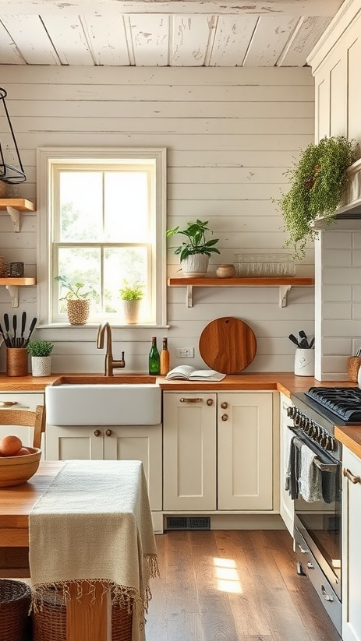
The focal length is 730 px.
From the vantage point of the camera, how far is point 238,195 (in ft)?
16.1

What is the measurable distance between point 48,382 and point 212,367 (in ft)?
3.64

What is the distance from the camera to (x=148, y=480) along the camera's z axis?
14.5 ft

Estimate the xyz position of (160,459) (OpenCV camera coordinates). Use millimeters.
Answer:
(-122, 841, 4411)

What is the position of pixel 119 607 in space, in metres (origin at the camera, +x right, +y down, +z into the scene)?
(-0.20, 0.95, 2.42)

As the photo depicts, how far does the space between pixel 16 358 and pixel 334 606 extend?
8.61 feet

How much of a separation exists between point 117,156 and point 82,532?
128 inches

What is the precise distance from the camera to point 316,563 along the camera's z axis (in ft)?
10.7

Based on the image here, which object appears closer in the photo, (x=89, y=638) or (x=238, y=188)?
(x=89, y=638)

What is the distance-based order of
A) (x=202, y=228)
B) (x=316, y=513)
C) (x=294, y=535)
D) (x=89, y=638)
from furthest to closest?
(x=202, y=228), (x=294, y=535), (x=316, y=513), (x=89, y=638)

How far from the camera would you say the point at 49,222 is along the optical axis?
4930 millimetres

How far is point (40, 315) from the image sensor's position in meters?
4.91

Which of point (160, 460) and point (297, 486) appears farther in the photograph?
point (160, 460)

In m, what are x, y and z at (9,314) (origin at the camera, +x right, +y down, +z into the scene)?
(-1.15, -0.04, 4.93)

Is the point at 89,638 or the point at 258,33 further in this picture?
the point at 258,33

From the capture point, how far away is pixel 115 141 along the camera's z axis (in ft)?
16.0

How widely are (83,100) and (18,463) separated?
3.17 meters

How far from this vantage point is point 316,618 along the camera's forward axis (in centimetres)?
324

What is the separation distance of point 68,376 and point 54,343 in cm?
30

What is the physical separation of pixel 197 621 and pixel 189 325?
2.17 meters

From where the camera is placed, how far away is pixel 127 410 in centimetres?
431

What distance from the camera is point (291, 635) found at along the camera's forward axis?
306cm

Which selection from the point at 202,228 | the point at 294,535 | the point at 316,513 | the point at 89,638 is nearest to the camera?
the point at 89,638
